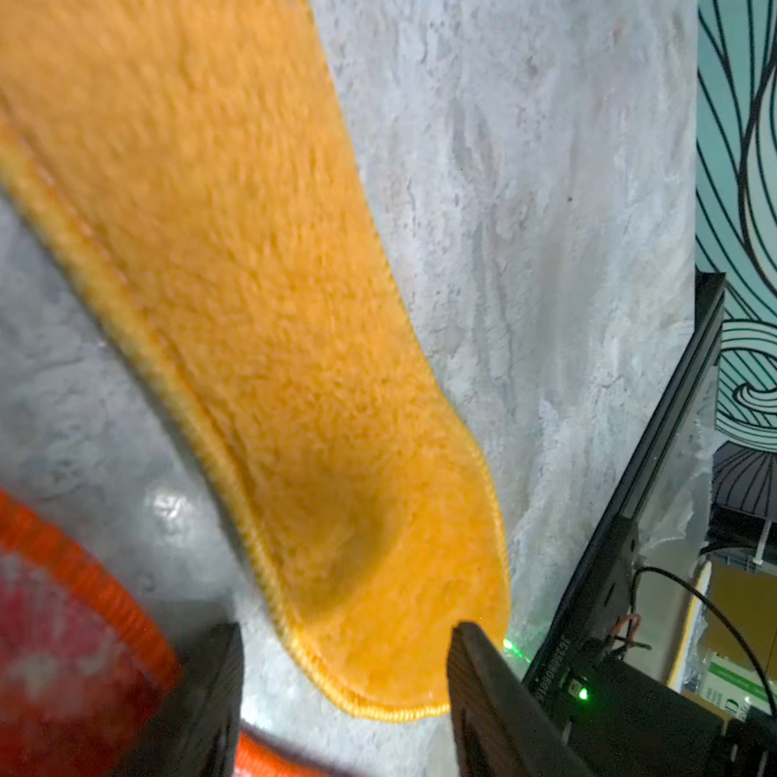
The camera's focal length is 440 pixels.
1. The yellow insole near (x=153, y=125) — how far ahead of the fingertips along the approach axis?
About 0.6 in
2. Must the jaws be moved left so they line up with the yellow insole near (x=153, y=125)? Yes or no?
Yes
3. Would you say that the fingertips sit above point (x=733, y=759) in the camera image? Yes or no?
Yes
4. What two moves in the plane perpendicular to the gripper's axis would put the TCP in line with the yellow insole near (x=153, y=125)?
1.2 in to the left / 3.6 in up
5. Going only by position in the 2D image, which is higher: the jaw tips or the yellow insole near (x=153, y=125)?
The yellow insole near (x=153, y=125)
